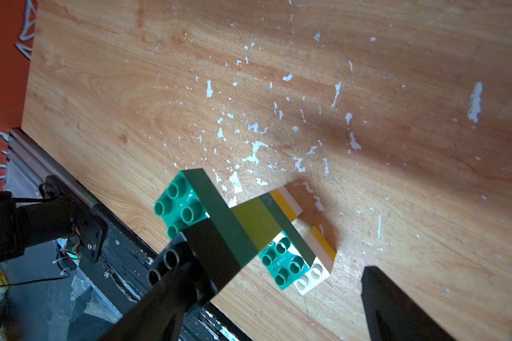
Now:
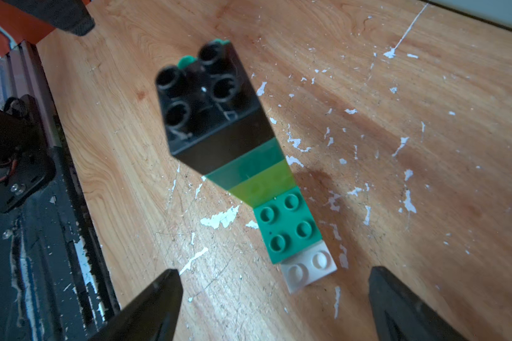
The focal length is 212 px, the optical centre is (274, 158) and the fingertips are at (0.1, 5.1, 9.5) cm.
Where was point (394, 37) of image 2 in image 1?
out of view
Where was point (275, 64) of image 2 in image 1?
[209, 57]
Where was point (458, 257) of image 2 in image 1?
[398, 171]
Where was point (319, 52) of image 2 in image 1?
[241, 24]
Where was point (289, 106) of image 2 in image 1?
[237, 96]
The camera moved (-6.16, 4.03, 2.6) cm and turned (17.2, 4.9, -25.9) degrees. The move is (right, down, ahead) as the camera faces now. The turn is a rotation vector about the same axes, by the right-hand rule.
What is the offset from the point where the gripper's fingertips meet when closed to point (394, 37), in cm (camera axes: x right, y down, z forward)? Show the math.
Same point in image 1: out of view, so can't triangulate
Depth ≈ 22.8 cm
Right of the camera ≈ 13.0 cm
Down from the camera ≈ -12.1 cm
From the fingertips = (right, down, depth) − fingertips = (13.0, -12.1, 22.8) − (0.1, 5.1, 9.5) = (12.9, -17.2, 13.3) cm
Would closing now pinch that exact spot? no
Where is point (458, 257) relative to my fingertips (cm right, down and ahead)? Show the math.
Same point in image 1: (398, 171)
Lens distortion: small
Without the rotation = (398, 171) rotated by (-17.2, -4.9, 25.9) degrees = (353, 288)
Disparity in x = 353 − 458 = -105 px
Pixels from centre = 353 − 274 = 79 px
Depth = (focal length × move right − pixels from centre × move ahead) / disparity = (212 × (-6.16) − 79 × 2.6) / (-105) = (-1305.92 − 205.4) / (-105) = -1511.32 / (-105) = 14.4 cm
Right of the camera ≈ 12.5 cm
Down from the camera ≈ 6.4 cm
From the fingertips = (right, down, depth) − fingertips = (12.5, 6.4, 14.4) − (0.1, 5.1, 9.5) = (12.4, 1.3, 4.9) cm
Would closing now pinch that exact spot? no
